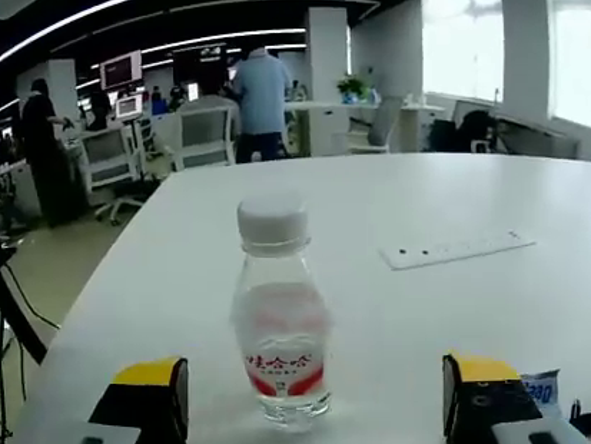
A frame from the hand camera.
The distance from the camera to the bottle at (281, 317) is 142 mm.
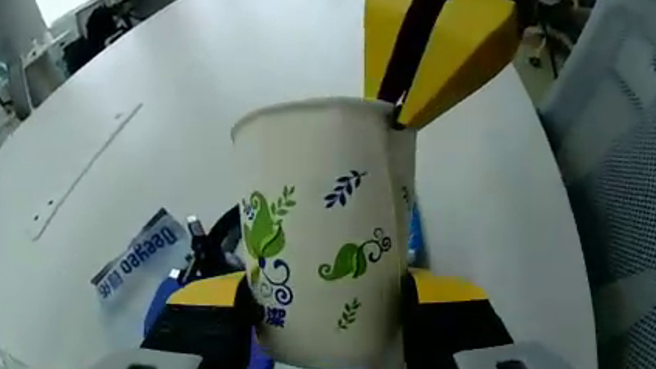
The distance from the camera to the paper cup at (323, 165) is 91 mm.
